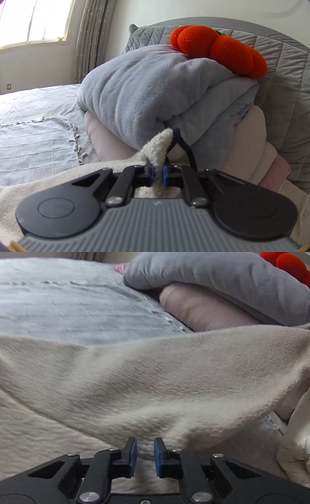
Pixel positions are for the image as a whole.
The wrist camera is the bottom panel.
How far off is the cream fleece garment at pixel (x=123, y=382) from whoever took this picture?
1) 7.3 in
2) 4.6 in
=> 1
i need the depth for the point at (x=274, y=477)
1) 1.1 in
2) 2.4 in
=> 2
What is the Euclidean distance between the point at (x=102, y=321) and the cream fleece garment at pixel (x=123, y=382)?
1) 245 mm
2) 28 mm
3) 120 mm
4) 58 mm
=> 1
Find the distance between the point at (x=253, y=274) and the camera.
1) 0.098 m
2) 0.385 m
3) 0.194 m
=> 2
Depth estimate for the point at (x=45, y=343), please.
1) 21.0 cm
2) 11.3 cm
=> 1
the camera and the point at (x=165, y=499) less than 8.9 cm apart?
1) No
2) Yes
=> 2
